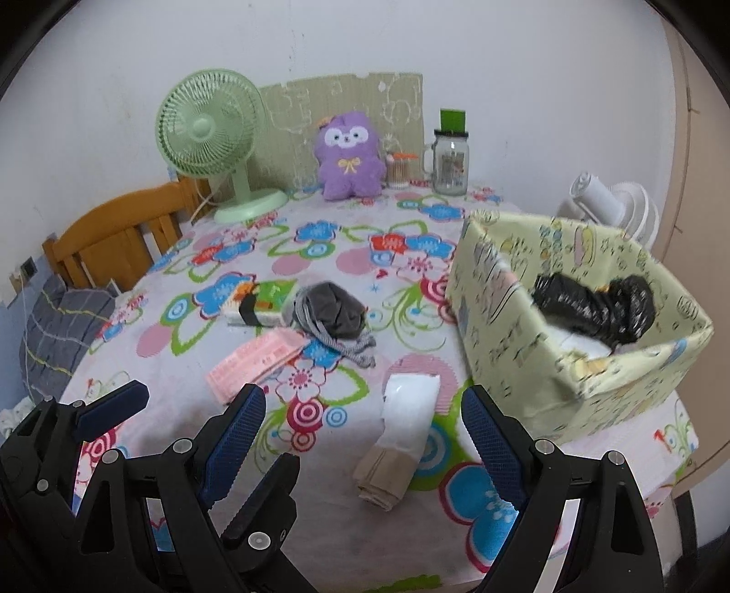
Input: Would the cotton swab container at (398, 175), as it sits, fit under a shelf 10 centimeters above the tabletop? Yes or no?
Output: yes
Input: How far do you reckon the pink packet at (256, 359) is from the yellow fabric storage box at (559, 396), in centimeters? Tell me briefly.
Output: The distance is about 21.0 centimeters.
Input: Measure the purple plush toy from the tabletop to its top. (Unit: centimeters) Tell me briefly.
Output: Its top is 15.8 centimeters up.
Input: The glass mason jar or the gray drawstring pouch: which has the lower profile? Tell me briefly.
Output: The gray drawstring pouch is less tall.
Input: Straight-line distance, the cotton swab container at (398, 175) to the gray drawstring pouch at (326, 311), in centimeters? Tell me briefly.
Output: About 47.3 centimeters apart.
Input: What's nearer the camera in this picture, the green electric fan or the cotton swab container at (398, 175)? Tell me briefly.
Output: The green electric fan is the nearer one.
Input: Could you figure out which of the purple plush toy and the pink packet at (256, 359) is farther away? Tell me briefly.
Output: The purple plush toy is more distant.
